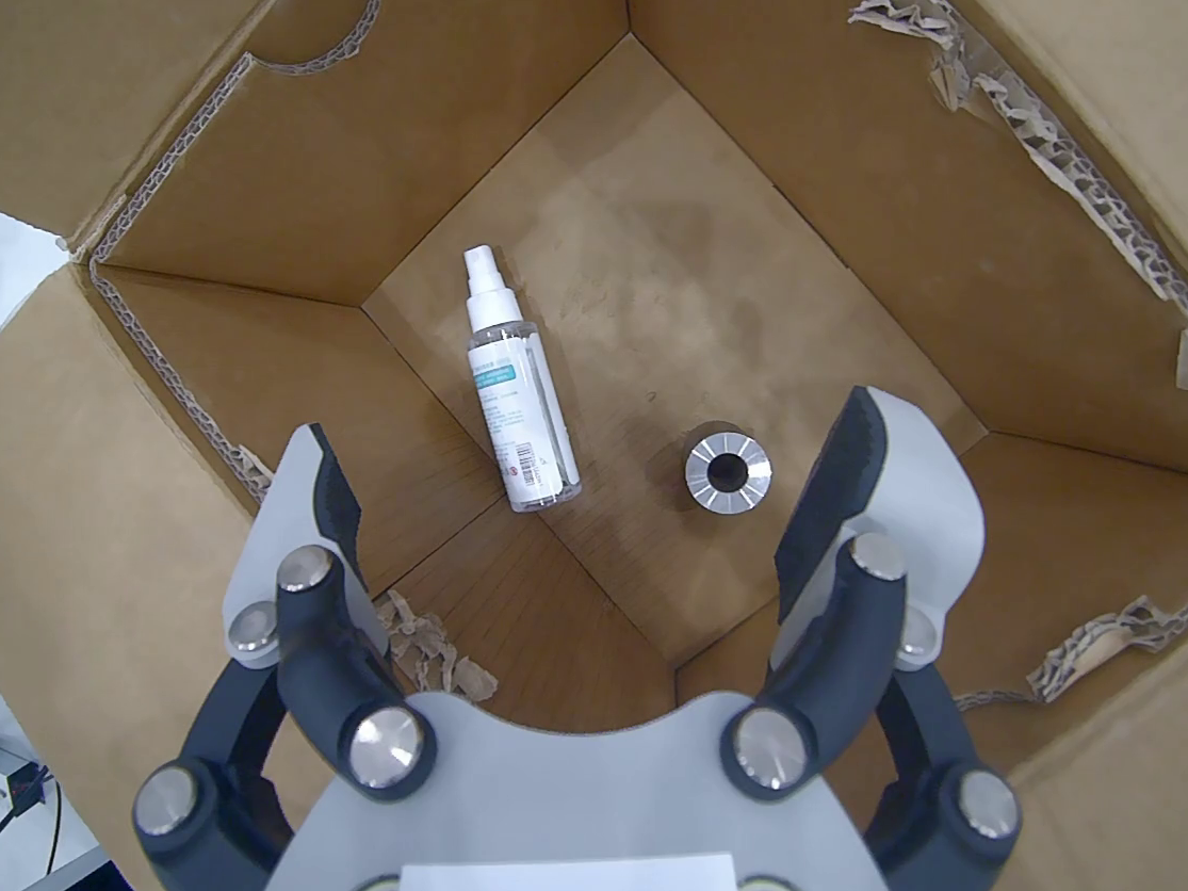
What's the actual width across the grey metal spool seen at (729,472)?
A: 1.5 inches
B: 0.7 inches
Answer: A: 1.5 inches
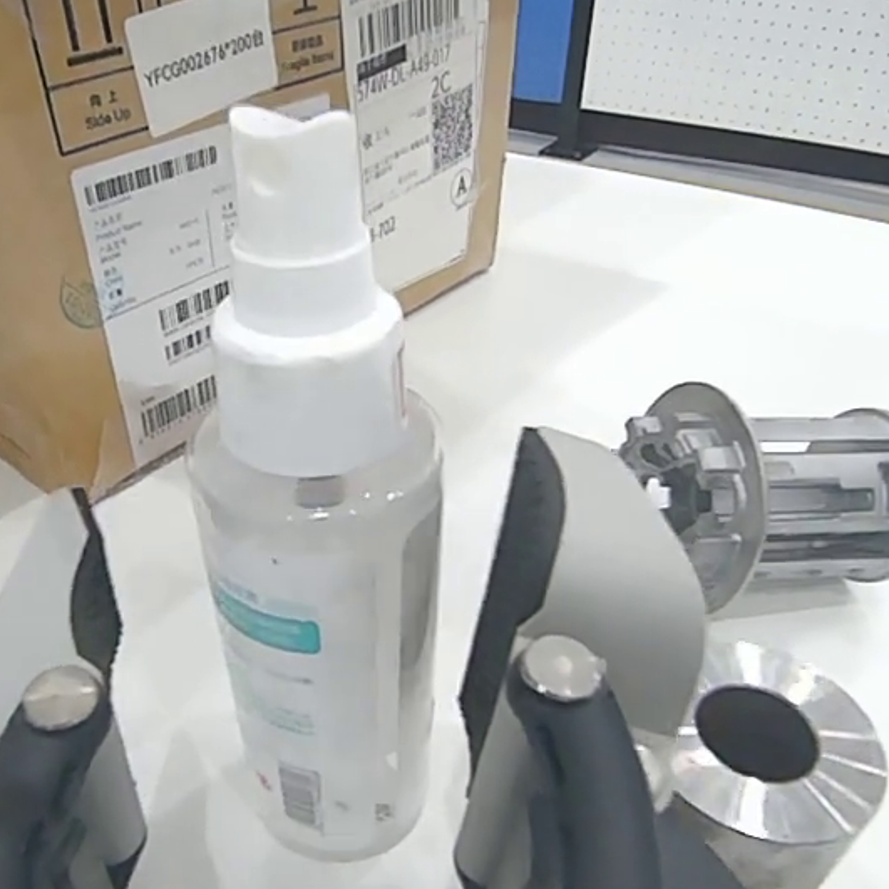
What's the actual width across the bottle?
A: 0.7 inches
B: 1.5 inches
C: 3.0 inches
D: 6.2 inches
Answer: B: 1.5 inches
